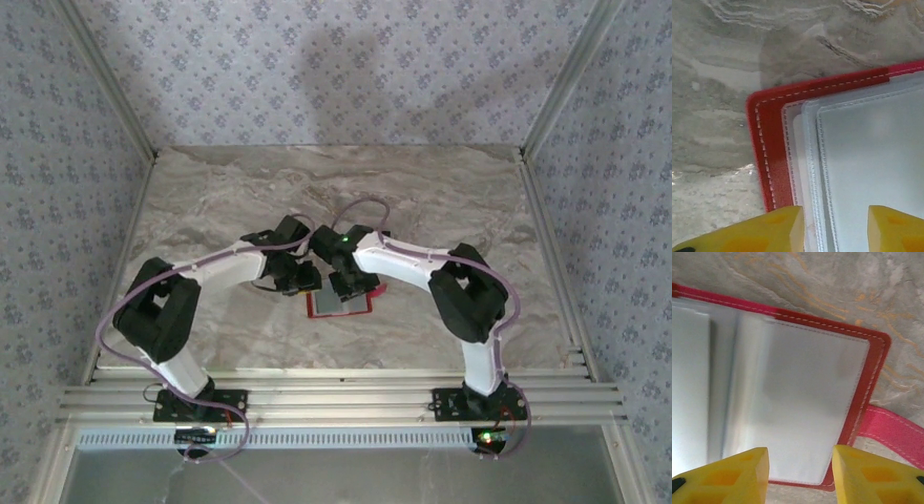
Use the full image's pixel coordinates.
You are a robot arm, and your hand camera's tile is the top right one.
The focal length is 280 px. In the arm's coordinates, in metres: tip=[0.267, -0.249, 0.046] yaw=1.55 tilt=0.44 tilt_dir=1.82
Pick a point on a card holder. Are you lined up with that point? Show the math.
Card holder: at (767, 150)
Spot straight below the gripper: (810, 183)
Offset right in the picture ≈ -0.015 m
Offset up in the picture ≈ 0.018 m
Picture right, in the arm's axes = (cos(yaw), sin(yaw)) = (cos(1.55), sin(1.55)) = (0.021, 1.000)
Picture up, in the arm's axes = (-sin(yaw), cos(yaw)) = (-1.000, 0.021)
Move = offset right * picture right + offset up * picture up = -0.015 * (0.021, 1.000) + 0.018 * (-1.000, 0.021) = (-0.018, -0.015) m
Target = tip + move = (0.267, -0.249) + (-0.018, -0.015) = (0.249, -0.264) m
Distance to move = sqrt((-0.018)^2 + (-0.015)^2) = 0.023 m
Lined up (within 0.02 m)? 0.023 >= 0.02, so no
